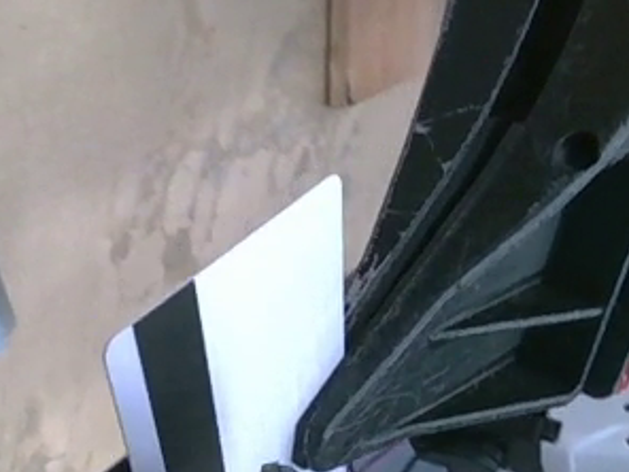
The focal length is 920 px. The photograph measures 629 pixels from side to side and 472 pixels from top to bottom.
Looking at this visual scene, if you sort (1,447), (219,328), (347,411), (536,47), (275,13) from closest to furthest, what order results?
(219,328)
(347,411)
(536,47)
(1,447)
(275,13)

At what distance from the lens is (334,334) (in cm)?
17.7

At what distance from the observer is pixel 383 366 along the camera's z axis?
0.599ft

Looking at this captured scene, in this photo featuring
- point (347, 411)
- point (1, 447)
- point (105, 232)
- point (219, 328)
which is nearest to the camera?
point (219, 328)

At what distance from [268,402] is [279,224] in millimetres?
37

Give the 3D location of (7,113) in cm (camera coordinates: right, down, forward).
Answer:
(-11.2, -4.5, 32.4)

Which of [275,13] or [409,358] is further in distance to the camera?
[275,13]

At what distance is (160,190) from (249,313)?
10.88 inches

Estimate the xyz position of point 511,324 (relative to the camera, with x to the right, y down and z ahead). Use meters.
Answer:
(0.041, 0.020, 0.205)

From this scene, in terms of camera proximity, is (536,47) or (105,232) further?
(105,232)

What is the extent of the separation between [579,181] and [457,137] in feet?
0.086

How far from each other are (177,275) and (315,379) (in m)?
0.276

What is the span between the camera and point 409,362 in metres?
0.189

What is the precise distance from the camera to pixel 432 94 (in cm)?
21.0

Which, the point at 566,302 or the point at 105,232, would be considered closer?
the point at 566,302

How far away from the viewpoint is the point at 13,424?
0.353 metres

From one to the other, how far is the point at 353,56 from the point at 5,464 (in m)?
0.315

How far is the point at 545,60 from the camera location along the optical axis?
0.207 m

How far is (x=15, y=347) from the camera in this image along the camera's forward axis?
34.7 centimetres

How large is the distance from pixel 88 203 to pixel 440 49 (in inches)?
8.02

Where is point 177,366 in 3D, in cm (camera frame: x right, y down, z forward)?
(-2.2, 2.1, 14.3)

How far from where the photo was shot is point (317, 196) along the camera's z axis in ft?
0.505

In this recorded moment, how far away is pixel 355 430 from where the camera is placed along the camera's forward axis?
0.185m
